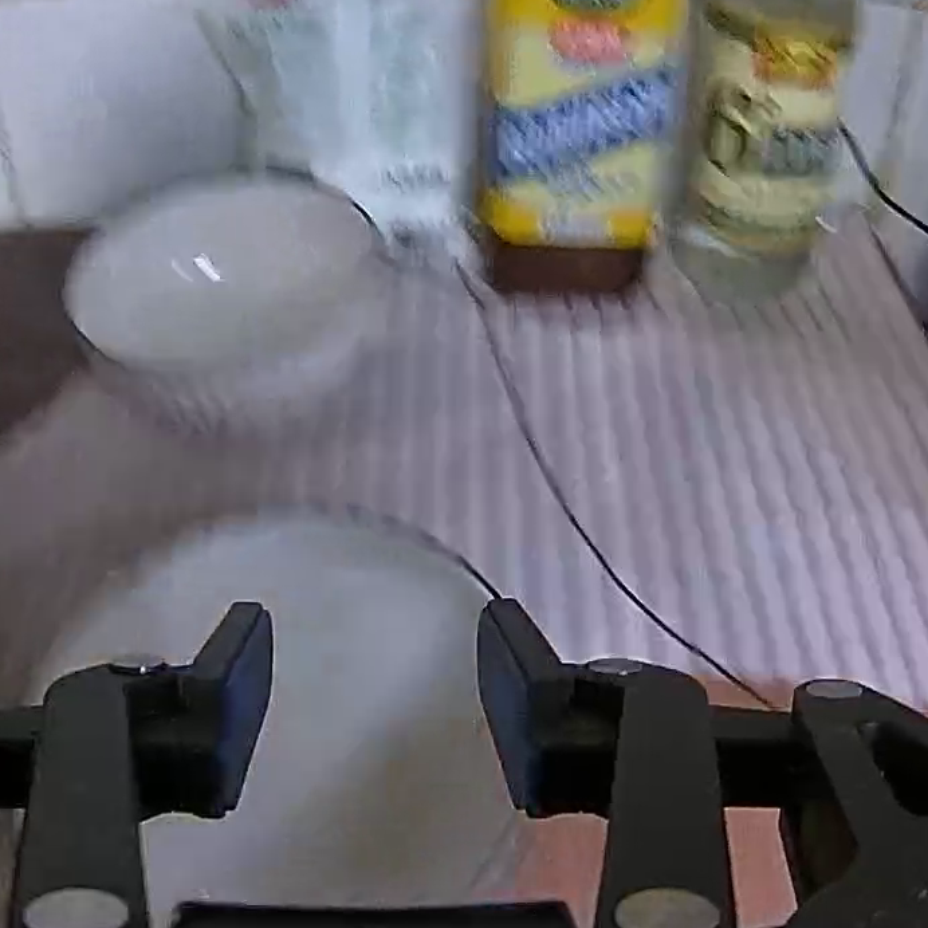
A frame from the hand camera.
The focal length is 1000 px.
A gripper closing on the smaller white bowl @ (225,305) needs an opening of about 119 millimetres.
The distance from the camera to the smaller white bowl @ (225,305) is 408 millimetres.
